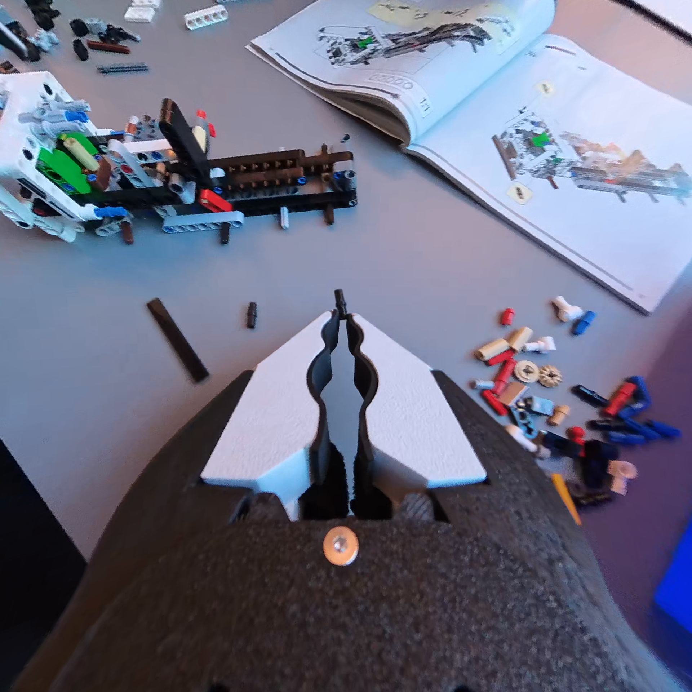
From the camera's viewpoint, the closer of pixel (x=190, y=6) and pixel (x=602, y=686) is pixel (x=602, y=686).
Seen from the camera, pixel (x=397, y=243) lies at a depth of 0.20 meters.
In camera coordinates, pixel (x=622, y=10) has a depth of 0.26 meters.
